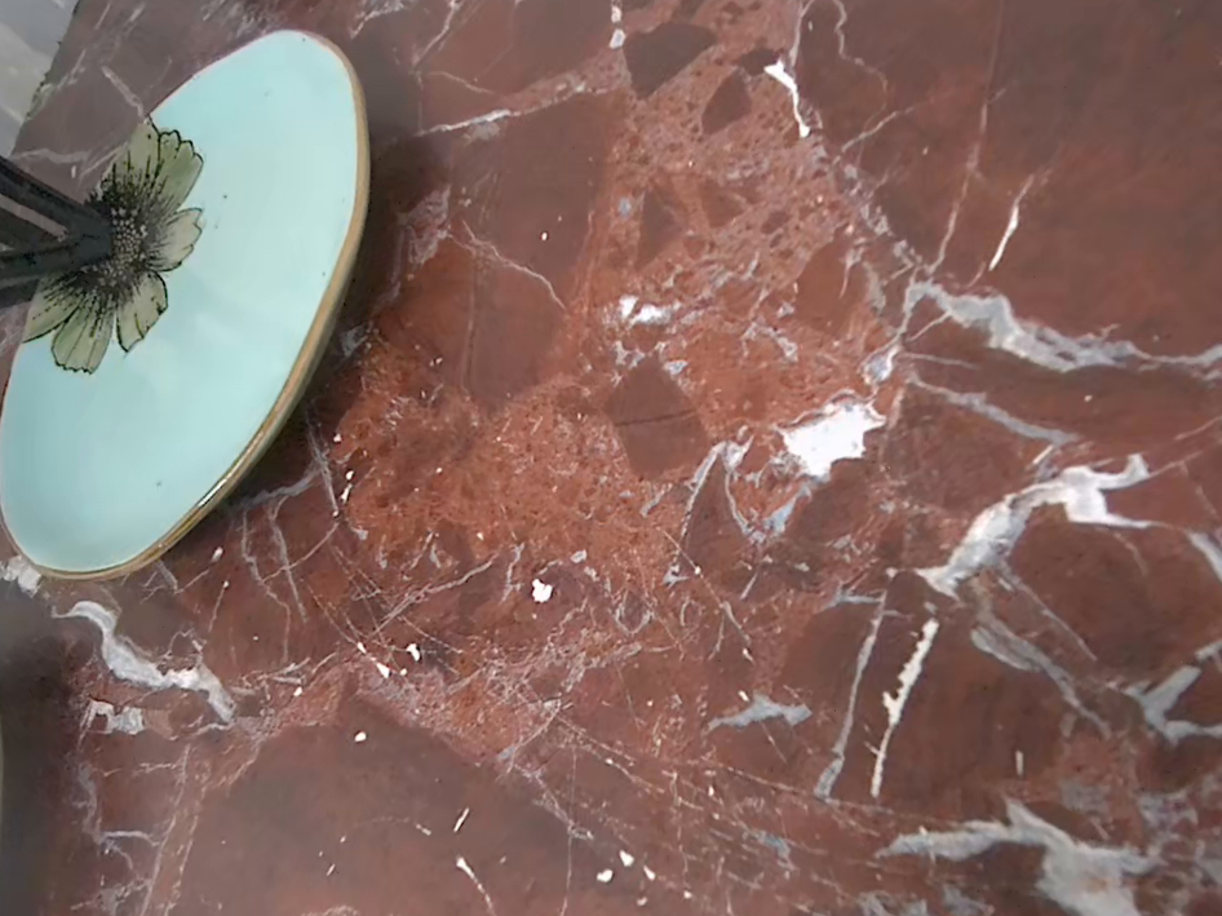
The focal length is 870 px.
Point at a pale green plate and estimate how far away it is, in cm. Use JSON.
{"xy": [133, 439], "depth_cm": 32.1}
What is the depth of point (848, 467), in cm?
18.4
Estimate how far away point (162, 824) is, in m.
0.26
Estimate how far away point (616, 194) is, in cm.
24.0
